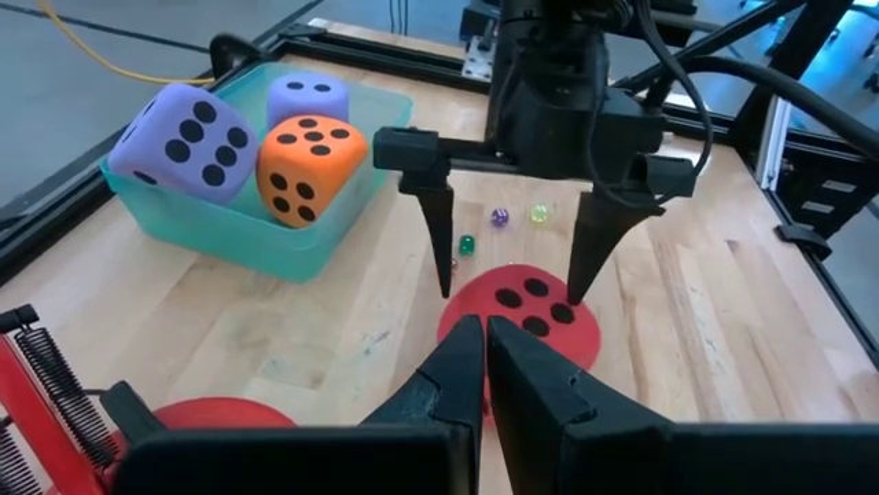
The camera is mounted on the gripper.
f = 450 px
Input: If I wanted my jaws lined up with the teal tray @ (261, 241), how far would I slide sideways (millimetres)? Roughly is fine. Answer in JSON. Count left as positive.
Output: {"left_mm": 151}
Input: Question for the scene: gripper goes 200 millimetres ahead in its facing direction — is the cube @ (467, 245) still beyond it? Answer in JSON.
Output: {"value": true}
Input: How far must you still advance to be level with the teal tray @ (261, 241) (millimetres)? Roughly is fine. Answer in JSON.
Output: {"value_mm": 227}
